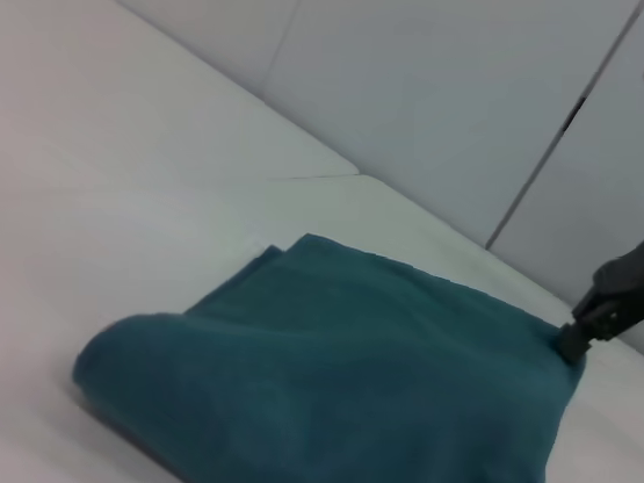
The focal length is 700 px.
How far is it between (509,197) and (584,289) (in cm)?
13.0

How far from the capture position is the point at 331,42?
0.901m

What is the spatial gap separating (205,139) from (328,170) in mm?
164

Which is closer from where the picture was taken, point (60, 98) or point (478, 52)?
point (60, 98)

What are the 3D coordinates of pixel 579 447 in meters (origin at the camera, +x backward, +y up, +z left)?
(-0.504, -0.147, -0.183)

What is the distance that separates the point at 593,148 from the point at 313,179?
0.302m

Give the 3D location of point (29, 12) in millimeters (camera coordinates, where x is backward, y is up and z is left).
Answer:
(-818, 261, 333)

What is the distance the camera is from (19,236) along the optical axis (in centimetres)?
40.9

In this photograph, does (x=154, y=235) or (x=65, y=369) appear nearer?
(x=65, y=369)

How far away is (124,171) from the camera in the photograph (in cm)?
55.5

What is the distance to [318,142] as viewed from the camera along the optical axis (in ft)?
2.970

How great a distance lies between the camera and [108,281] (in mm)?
411

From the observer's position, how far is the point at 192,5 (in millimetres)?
1001

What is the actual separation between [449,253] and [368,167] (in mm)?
196

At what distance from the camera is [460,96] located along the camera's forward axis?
825mm

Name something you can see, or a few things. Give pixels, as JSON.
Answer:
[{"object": "shirt", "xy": [339, 390]}]

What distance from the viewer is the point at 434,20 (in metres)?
0.830

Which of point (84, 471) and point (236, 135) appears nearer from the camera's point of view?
point (84, 471)
